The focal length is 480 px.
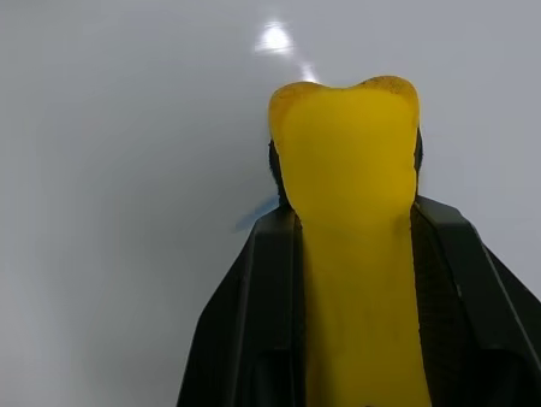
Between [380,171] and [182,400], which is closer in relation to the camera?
[182,400]

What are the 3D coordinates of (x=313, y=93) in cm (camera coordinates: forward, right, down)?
(9.7, 0.9, -2.3)

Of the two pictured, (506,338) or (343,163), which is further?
(343,163)

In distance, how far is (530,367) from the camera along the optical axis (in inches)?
2.32

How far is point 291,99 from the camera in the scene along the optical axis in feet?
0.322

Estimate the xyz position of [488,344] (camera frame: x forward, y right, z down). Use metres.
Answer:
(0.061, 0.028, 0.018)

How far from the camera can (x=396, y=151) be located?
3.69 inches

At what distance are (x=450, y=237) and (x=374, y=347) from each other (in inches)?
1.08

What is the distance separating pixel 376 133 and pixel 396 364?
4.5 cm

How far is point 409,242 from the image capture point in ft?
0.301

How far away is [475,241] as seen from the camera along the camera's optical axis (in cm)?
7.5

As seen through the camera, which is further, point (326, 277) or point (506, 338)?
point (326, 277)

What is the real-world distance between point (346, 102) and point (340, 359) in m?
0.050

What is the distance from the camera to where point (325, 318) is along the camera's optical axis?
0.298 ft

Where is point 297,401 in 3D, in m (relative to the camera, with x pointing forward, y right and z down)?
(0.067, 0.004, 0.027)

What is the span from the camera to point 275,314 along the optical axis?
0.217ft

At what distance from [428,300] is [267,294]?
0.101 feet

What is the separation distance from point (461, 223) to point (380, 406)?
0.038 m

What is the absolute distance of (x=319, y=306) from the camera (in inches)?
3.58

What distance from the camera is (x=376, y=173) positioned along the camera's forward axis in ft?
0.300
